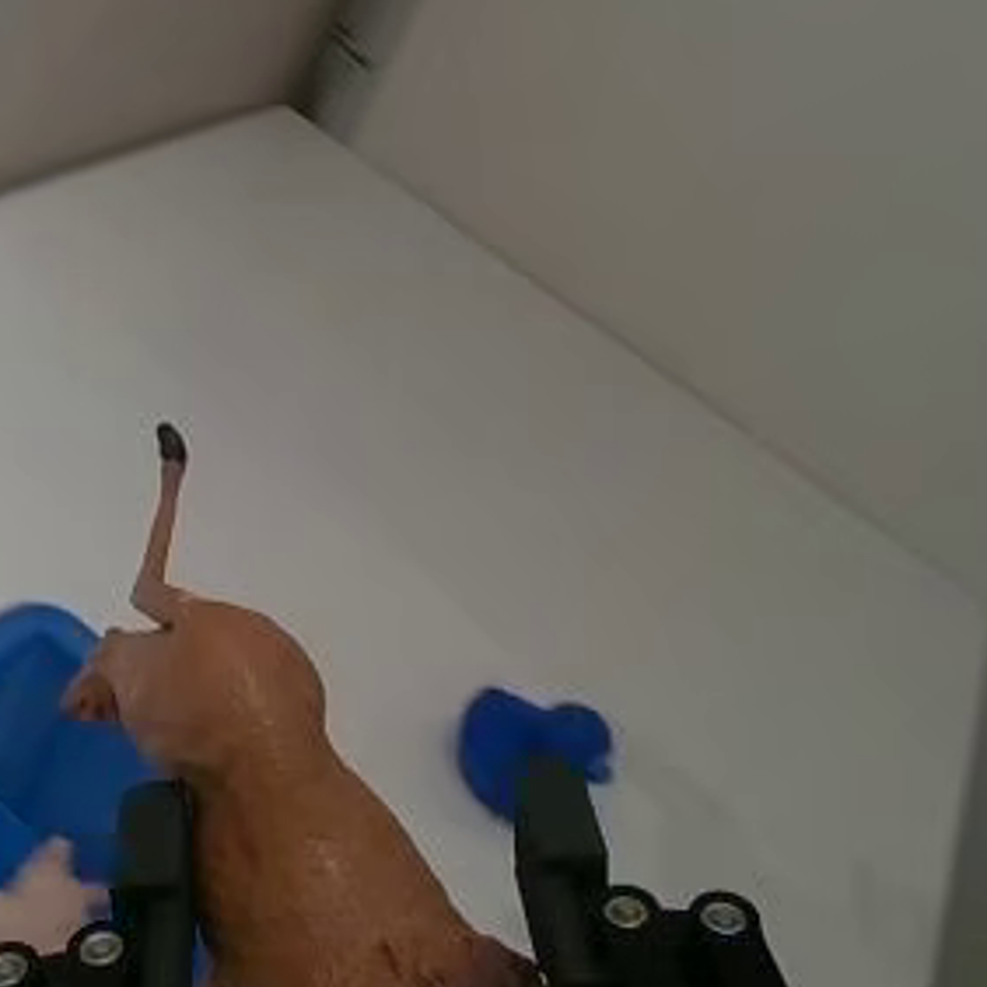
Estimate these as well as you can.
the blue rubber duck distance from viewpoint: 46.3 cm
